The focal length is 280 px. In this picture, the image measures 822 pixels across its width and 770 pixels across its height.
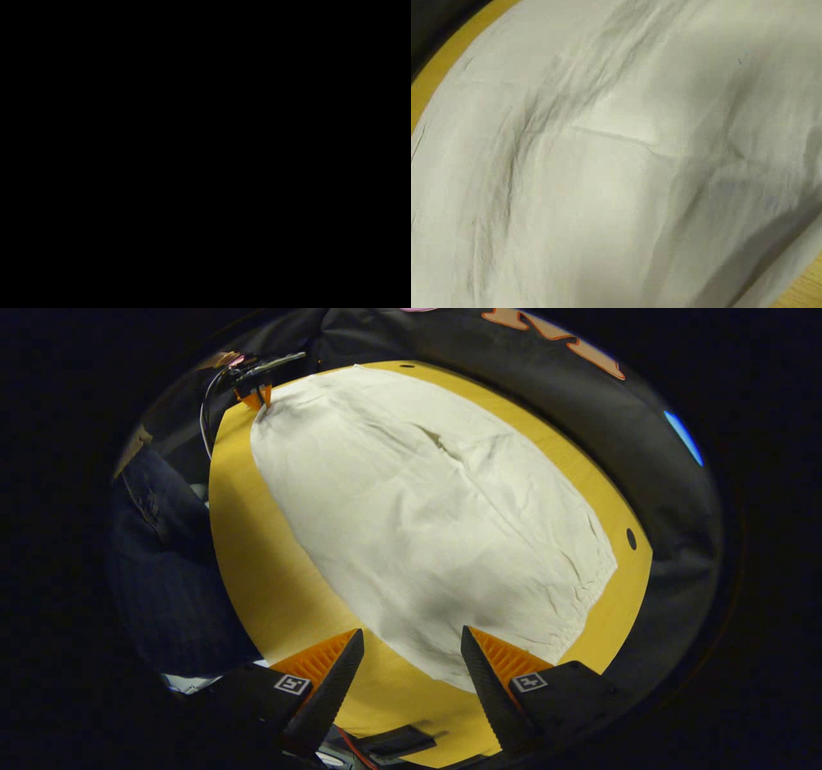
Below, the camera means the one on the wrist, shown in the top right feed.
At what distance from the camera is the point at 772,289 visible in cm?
9.8

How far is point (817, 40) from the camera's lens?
128 millimetres

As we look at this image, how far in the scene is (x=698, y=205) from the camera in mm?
124

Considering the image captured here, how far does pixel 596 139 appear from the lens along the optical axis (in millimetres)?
153

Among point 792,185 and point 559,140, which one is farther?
point 559,140

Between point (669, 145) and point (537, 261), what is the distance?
0.104 m

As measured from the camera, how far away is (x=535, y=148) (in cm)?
16.6

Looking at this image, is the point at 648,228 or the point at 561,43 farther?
the point at 561,43

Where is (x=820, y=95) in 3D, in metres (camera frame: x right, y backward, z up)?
(0.101, -0.116, 0.042)

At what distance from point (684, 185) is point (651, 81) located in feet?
0.228

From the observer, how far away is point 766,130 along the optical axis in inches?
4.76

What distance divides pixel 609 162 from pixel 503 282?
0.112m

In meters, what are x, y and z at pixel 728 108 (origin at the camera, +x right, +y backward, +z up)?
(0.054, -0.133, 0.028)

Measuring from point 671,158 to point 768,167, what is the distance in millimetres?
48

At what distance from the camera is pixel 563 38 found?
7.71 inches

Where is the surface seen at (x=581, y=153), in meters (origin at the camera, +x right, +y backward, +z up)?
(-0.019, -0.155, 0.001)

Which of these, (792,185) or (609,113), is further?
(609,113)

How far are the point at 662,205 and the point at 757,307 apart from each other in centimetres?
7.4

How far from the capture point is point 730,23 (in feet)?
0.492

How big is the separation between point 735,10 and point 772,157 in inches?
4.67

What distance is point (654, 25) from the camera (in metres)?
0.168
